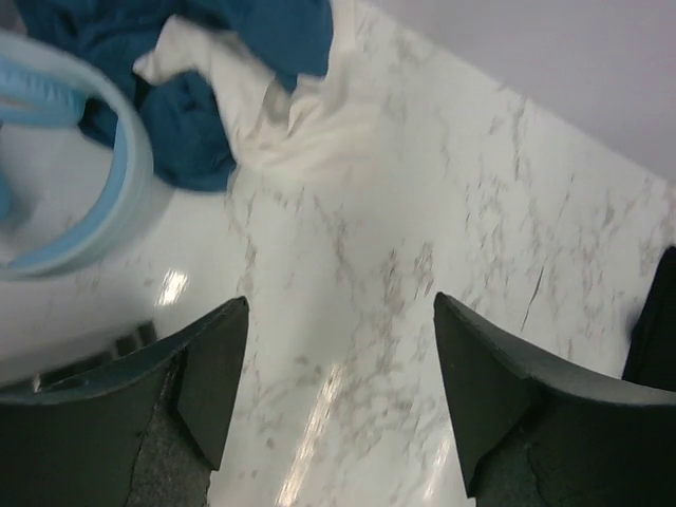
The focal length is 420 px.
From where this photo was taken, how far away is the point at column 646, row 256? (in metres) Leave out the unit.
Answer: 0.552
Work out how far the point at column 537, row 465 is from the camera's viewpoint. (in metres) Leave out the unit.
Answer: 0.071
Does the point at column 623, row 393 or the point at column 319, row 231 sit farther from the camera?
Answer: point at column 319, row 231
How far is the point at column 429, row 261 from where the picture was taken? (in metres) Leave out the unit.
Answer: 0.475
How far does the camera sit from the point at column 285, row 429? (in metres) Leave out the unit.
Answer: 0.434
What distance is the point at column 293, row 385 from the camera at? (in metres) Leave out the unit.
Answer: 0.436
